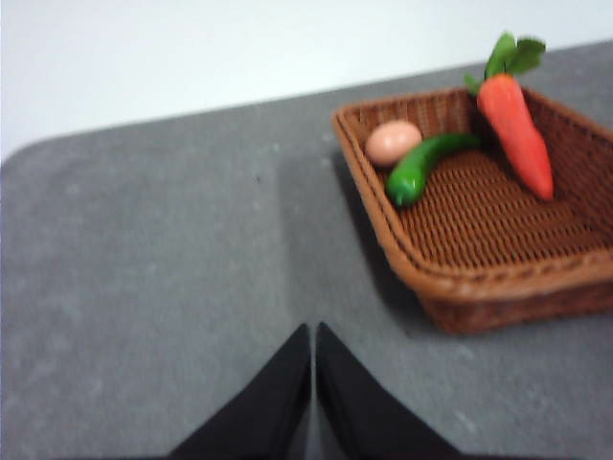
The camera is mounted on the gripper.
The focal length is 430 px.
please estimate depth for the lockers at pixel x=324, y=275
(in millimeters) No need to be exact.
This photo doesn't show any lockers.
how far the point at x=237, y=143 from the basket at pixel x=497, y=279
(in millimeters) No need to be exact.
I get 425 millimeters.
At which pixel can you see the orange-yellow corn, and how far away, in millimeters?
I can't tell, because I don't see any orange-yellow corn.
What's the camera's distance to the point at x=28, y=199? (in millimeters) No need to be exact.
Looks like 494 millimeters.
